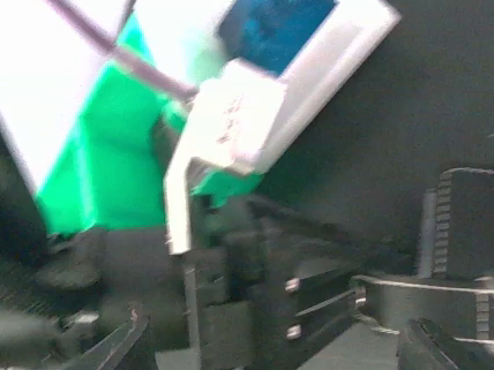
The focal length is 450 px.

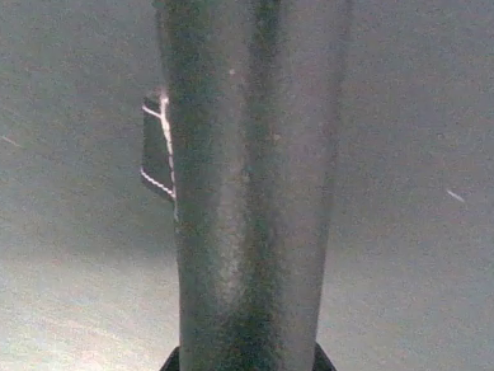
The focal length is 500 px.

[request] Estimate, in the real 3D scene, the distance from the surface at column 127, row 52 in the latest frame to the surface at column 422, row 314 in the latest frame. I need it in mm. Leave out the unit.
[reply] 141
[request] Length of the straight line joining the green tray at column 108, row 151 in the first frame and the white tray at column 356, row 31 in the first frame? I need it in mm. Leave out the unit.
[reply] 250
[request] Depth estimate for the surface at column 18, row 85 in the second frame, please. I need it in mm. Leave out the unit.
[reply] 157
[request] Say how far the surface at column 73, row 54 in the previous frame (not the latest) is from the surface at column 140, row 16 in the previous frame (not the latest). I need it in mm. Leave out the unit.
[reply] 360
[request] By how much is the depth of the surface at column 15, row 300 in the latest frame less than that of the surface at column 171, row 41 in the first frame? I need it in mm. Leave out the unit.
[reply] 173
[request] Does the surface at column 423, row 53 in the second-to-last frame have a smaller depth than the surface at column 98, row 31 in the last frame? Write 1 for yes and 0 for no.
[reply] 0
